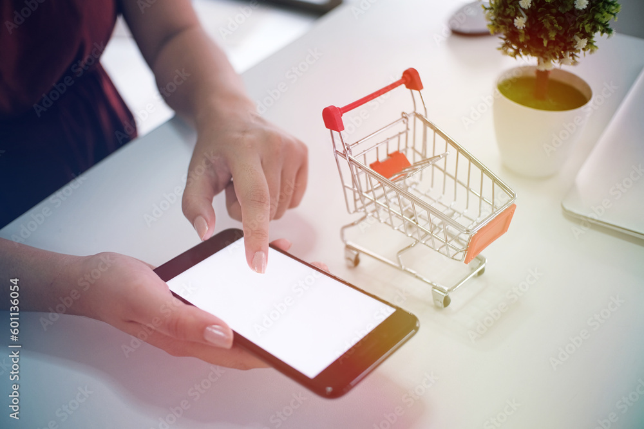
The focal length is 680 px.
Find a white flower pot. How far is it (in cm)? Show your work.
Position in the image: (538, 128)
Opposite edges: (516, 172), (565, 71)
Size in pixels = √((565 − 516)² + (172 − 71)²) = 112 px
Physical size ≈ 7.8 cm
Depth = focal length × physical size / size in pixels = 680 × 7.8 / 112 = 47.4 cm
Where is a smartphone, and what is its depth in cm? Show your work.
Position in the image: (292, 312)
Opposite edges: (168, 262), (390, 354)
Size in pixels = √((390 − 168)² + (354 − 262)²) = 240 px
Physical size ≈ 14.1 cm
Depth = focal length × physical size / size in pixels = 680 × 14.1 / 240 = 40.0 cm
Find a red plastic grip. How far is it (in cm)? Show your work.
Position in the image: (337, 112)
Opposite edges: (324, 122), (418, 76)
Size in pixels = √((418 − 324)² + (122 − 76)²) = 105 px
Physical size ≈ 6.5 cm
Depth = focal length × physical size / size in pixels = 680 × 6.5 / 105 = 42.1 cm
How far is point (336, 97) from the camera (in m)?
0.61
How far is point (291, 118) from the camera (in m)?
0.59
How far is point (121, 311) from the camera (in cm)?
40.6
